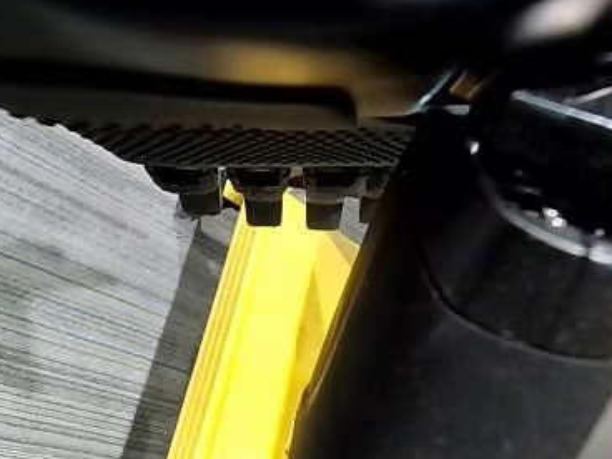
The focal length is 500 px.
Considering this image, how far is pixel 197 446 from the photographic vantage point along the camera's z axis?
0.469m

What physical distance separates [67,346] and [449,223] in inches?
24.37

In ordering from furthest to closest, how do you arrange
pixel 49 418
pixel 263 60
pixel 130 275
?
1. pixel 130 275
2. pixel 49 418
3. pixel 263 60

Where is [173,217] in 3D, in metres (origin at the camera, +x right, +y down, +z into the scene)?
(-0.184, -0.017, 0.702)

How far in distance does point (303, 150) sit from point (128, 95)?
1.19 inches

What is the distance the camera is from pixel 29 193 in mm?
584

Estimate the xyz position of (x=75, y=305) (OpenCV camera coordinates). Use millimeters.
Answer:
(-274, 90, 597)

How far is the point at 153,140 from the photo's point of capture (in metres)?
0.080

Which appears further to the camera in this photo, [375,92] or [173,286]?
[173,286]

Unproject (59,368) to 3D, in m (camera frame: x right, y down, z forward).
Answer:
(-0.284, 0.160, 0.573)

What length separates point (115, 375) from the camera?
0.614 metres

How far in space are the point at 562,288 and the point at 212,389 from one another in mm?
478

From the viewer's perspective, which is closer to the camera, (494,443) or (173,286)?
(494,443)

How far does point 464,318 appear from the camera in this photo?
0.185 ft

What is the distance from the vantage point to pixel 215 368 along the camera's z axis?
1.649 ft

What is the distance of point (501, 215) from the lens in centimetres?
5.2

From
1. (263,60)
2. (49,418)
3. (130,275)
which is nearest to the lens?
(263,60)

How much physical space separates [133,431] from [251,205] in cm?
51.4

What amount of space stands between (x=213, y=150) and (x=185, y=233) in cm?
64.4

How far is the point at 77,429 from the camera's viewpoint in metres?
0.575

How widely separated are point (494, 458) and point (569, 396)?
0.012 meters

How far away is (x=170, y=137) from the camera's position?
79 millimetres

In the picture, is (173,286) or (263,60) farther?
(173,286)
